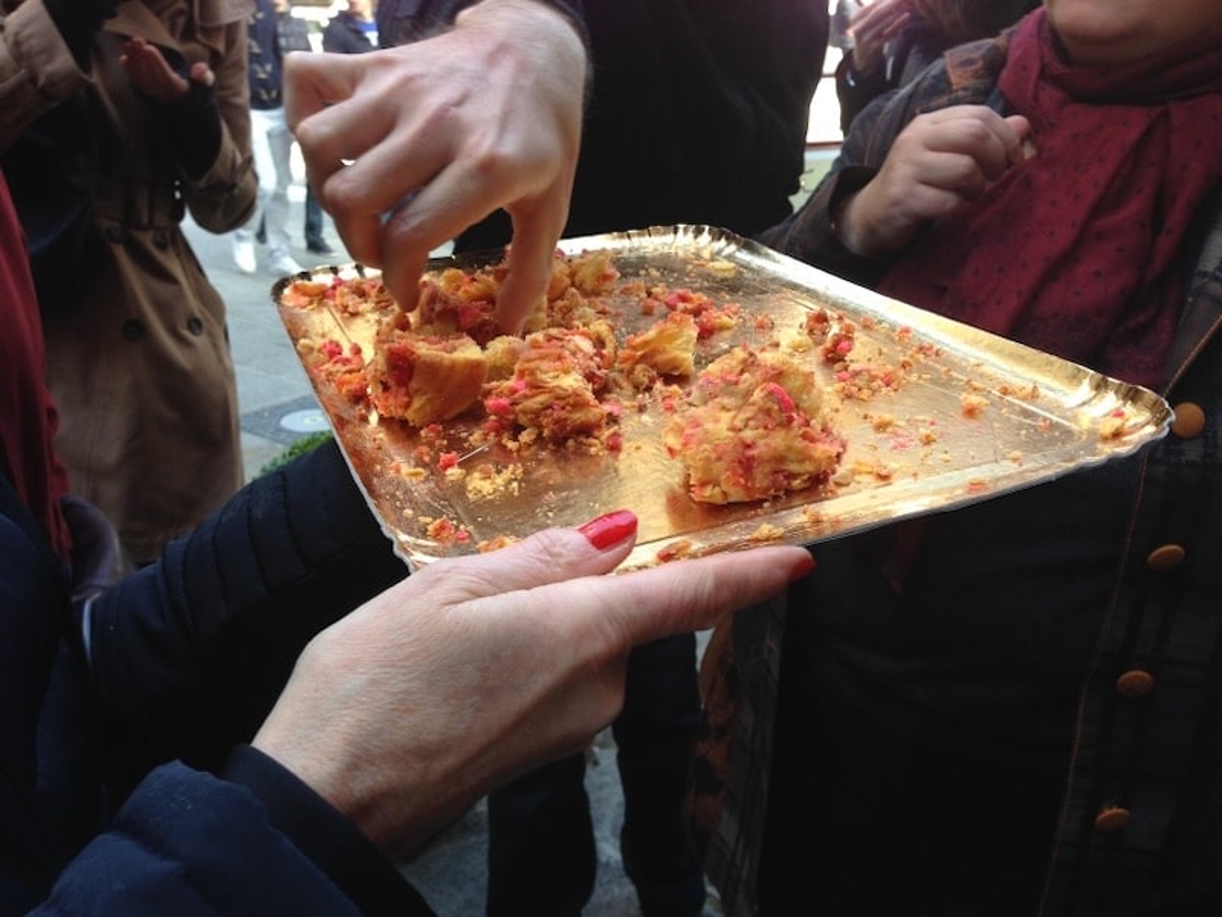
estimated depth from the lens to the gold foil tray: 537 mm
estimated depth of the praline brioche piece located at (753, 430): 500 mm
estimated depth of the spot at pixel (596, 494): 504 mm
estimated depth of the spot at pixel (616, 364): 598 mm
